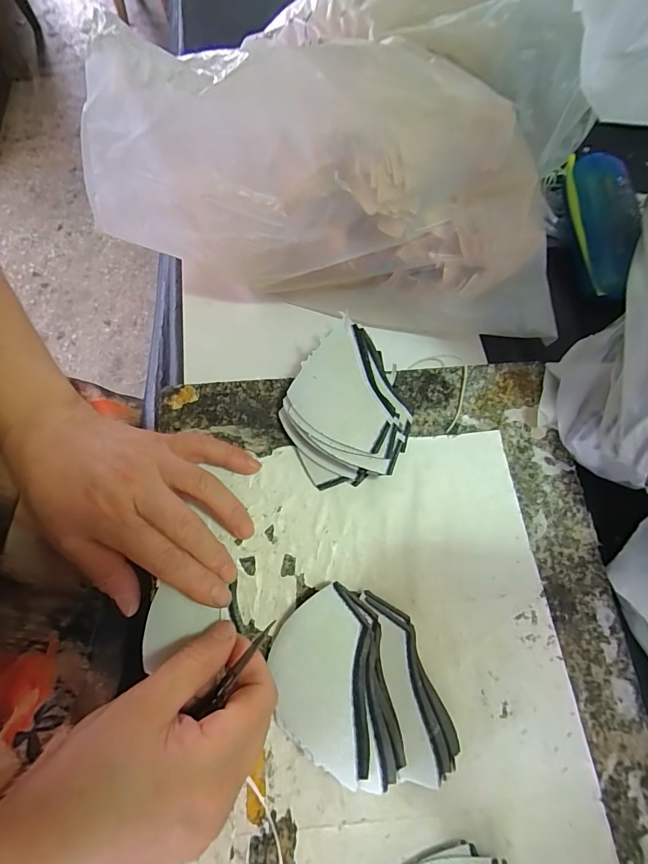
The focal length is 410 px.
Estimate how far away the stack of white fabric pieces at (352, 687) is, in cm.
23.6
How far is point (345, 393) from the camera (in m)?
0.276
